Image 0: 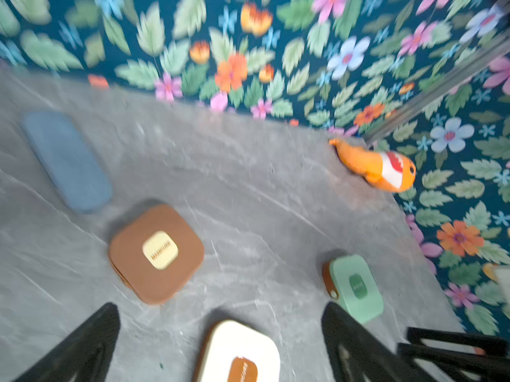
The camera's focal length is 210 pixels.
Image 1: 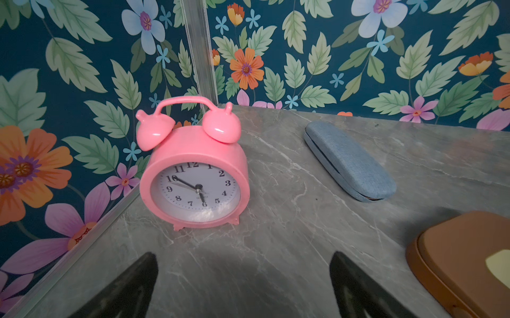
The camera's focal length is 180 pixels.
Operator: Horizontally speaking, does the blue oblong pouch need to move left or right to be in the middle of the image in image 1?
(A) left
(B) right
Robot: A
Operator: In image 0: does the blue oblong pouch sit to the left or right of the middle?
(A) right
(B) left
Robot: B
